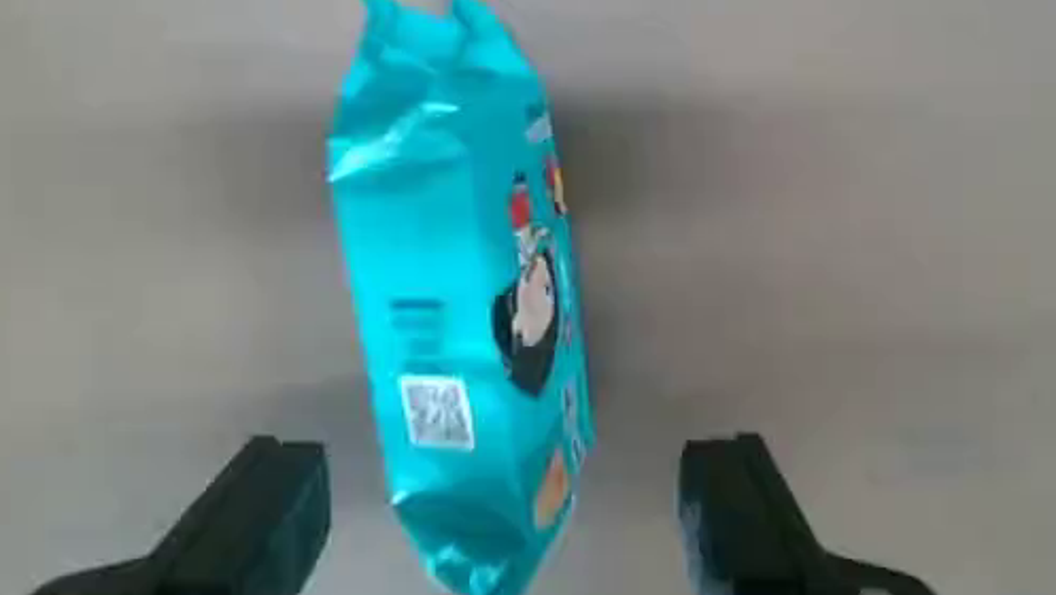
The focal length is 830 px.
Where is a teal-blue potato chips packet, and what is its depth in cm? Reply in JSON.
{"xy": [460, 315], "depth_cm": 15.9}
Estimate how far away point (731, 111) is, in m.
0.201
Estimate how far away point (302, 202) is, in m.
0.197
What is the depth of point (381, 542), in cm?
21.6
